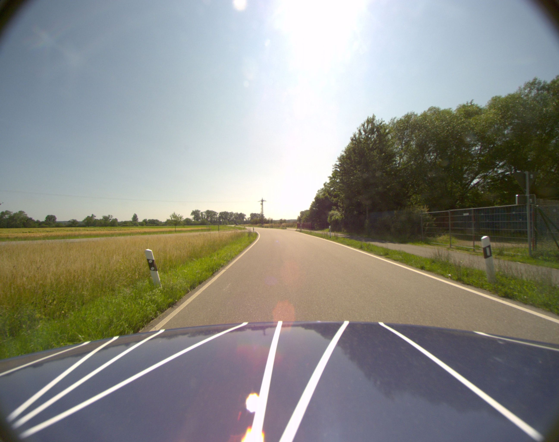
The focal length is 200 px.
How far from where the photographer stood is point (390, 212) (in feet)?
70.6

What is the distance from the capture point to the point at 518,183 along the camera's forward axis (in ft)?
21.5

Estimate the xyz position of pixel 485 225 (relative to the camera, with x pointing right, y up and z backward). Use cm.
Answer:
(2200, -25, -2110)

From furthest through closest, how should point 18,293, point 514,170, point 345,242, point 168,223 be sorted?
point 168,223
point 514,170
point 345,242
point 18,293

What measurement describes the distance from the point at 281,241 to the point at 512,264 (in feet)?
42.5

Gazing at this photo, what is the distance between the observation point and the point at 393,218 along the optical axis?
1754 centimetres

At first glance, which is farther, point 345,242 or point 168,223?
point 168,223

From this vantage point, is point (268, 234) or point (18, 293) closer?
point (18, 293)

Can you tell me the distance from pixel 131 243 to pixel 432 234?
838 inches

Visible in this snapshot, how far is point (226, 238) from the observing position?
16.9m

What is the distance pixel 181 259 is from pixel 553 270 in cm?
1215

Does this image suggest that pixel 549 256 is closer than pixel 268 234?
Yes

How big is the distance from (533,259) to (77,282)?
510 inches

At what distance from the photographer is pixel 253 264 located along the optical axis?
794cm

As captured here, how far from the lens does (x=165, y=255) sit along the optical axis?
7.49 m

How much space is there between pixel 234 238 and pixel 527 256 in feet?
59.4

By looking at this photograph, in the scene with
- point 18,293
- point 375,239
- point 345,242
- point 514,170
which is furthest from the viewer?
point 514,170

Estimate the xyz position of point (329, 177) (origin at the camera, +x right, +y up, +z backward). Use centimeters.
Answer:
(998, 922, -4001)

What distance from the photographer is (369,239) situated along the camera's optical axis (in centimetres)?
1590

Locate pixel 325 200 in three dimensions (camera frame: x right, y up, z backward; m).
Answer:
(7.83, 3.92, -33.98)

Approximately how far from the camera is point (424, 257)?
8276 mm

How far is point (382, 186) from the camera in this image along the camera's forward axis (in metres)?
19.5

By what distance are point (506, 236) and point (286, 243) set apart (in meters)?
19.1
